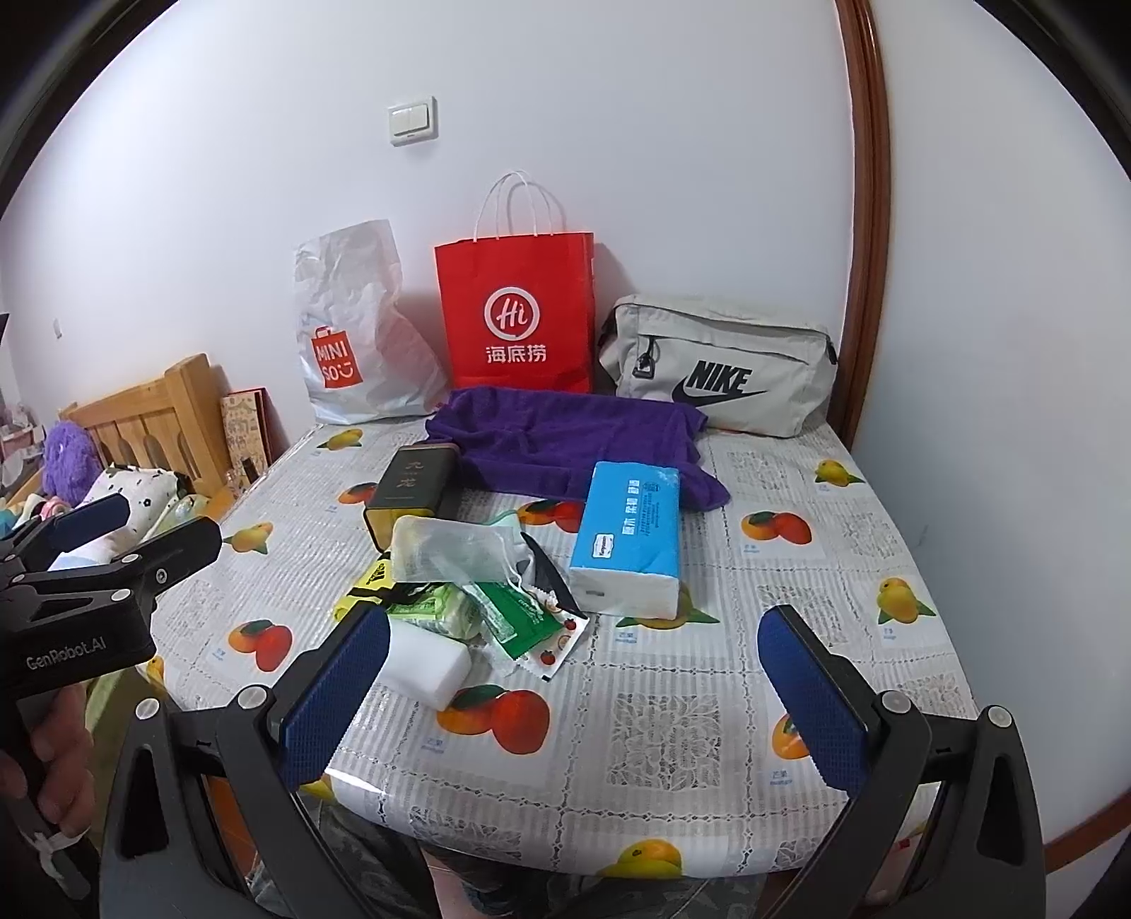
From this camera angle, which side of the tissue pack should you avoid searching to find the sponge: right or left?
right
Suppose the picture is mirrored left-to-right. Is the sponge then to the right or left of the tissue pack?
right
